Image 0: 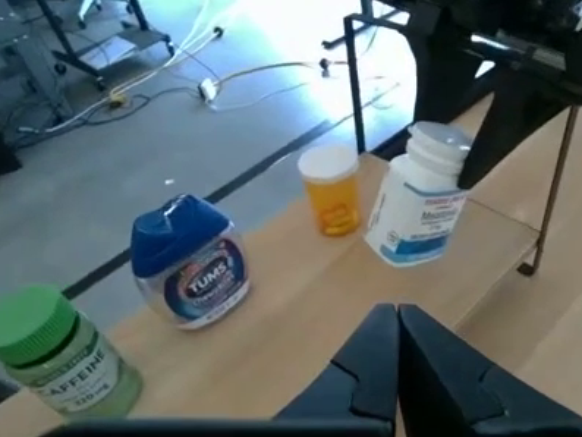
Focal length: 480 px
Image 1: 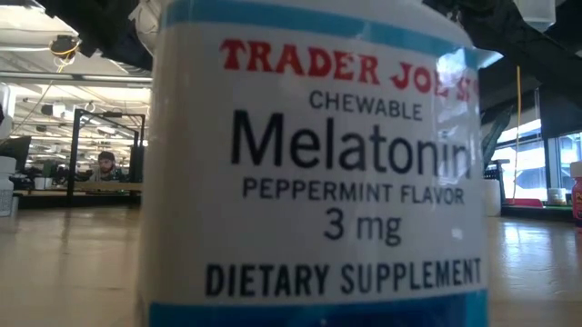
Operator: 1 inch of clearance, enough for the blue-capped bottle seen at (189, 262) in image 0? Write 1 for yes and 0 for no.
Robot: 0
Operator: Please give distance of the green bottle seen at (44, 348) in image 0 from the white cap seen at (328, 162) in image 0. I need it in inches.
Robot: 8.7 inches.
